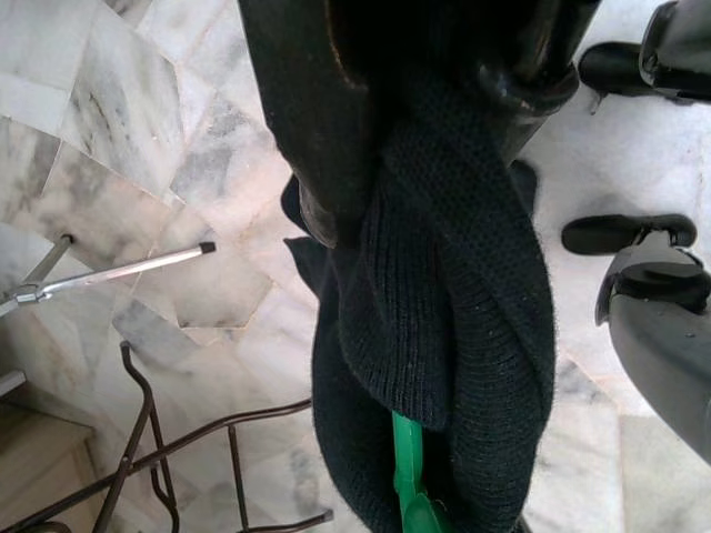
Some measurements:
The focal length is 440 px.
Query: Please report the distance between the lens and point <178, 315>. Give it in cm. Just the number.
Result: 112.0
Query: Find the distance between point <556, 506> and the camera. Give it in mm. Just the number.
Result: 966
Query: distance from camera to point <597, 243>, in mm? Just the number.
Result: 719
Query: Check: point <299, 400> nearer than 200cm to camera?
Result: Yep.
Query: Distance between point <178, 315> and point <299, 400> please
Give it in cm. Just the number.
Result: 37.5
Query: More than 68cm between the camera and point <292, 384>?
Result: Yep.
